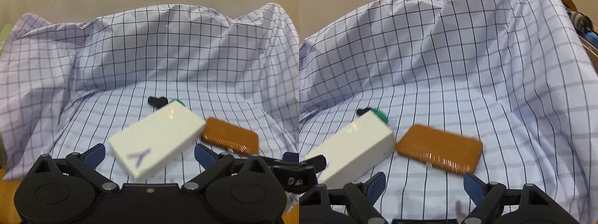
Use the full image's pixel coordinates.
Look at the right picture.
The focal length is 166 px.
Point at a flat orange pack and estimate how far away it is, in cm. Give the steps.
Pixel: (439, 150)
Endpoints: (400, 139), (479, 159)
Span in the image = √((479 - 400)² + (159 - 139)²) = 81 px
Actual span ≈ 14.6 cm
Distance = focal length · actual span / span in the image = 166 · 14.6 / 81 = 29.9 cm
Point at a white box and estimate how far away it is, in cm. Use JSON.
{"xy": [352, 150], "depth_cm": 25.9}
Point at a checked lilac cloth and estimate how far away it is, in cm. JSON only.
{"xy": [465, 66], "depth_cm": 37.5}
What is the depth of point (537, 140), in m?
0.257
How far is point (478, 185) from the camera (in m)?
0.098
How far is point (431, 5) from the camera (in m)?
0.304
